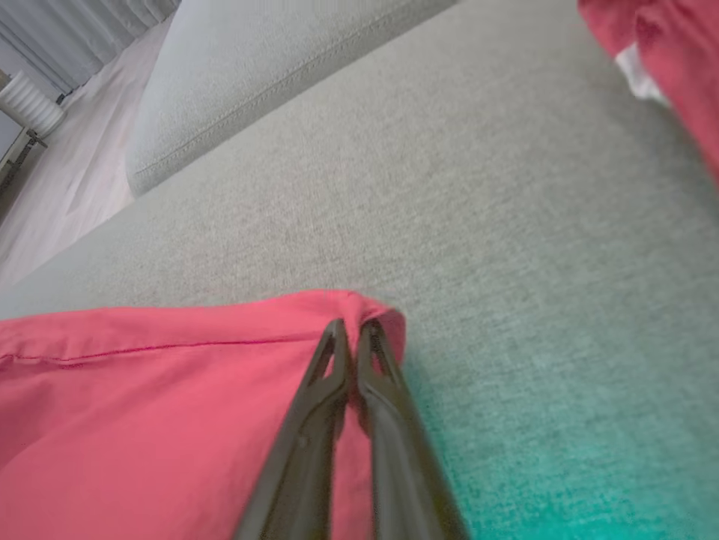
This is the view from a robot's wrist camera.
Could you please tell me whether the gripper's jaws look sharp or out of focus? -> Somewhat blurry and out of focus.
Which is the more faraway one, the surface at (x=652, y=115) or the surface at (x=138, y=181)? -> the surface at (x=138, y=181)
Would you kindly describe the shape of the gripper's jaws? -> They are long and narrow, tapering towards their tips.
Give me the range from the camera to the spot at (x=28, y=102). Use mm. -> 2469 millimetres
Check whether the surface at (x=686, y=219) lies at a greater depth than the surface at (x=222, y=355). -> no
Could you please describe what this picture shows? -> A gripper is at the edge of a pinkish-red piece of fabric on a grey upholstered surface, with more red fabric at the upper right and a pale floor and curtain in the background.
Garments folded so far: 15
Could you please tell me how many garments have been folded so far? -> 15 garments.
